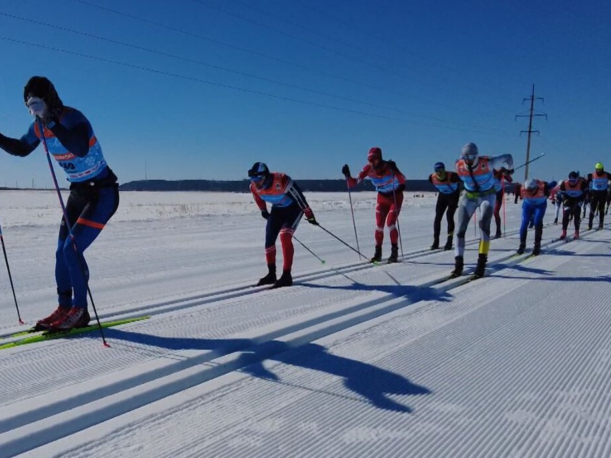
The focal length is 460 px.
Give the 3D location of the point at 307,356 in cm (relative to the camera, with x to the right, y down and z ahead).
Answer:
(1, 84, 302)

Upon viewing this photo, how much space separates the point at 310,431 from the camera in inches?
82.6

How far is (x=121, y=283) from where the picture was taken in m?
5.61

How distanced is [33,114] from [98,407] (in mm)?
1975

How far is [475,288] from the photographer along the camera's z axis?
538 centimetres

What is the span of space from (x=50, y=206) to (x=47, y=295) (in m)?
25.4

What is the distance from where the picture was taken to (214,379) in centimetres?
265

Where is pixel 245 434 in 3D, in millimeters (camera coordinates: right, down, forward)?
(-272, 925, 2051)

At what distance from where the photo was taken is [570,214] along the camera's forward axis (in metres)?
12.0

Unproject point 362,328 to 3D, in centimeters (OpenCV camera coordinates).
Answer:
(44, 79, 363)

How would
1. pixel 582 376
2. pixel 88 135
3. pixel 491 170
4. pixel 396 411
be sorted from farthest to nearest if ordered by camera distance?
pixel 491 170 → pixel 88 135 → pixel 582 376 → pixel 396 411

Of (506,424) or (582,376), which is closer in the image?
(506,424)

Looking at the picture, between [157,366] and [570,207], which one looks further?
[570,207]

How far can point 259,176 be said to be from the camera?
18.5ft

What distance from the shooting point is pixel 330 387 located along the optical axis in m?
2.56

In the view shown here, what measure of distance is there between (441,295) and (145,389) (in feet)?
11.3

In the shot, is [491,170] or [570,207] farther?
[570,207]

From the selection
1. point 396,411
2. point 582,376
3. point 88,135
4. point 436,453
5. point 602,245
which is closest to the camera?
point 436,453

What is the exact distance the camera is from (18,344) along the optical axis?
3177mm

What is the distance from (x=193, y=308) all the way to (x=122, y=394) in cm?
188

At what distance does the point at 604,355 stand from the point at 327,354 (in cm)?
185

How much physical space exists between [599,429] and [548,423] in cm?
20

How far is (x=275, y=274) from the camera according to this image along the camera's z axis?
5754 mm
